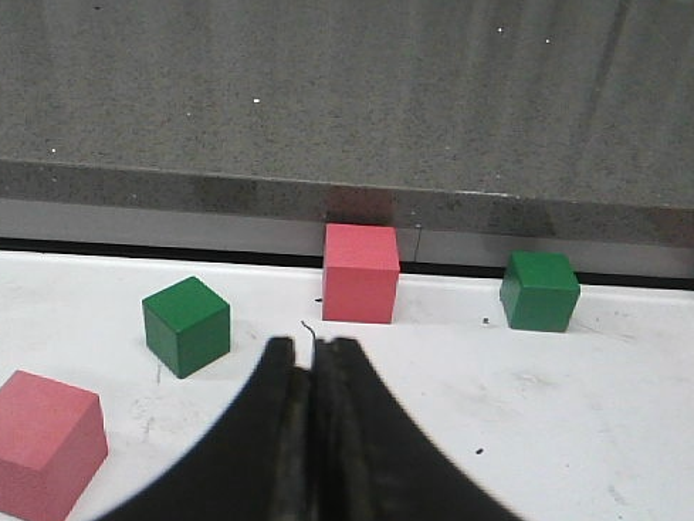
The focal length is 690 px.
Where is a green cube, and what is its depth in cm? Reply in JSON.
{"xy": [185, 317], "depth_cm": 51.3}
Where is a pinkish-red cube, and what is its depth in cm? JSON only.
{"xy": [33, 446], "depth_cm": 40.3}
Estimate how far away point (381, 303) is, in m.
0.578
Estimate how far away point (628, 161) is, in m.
0.663
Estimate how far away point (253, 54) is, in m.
0.816
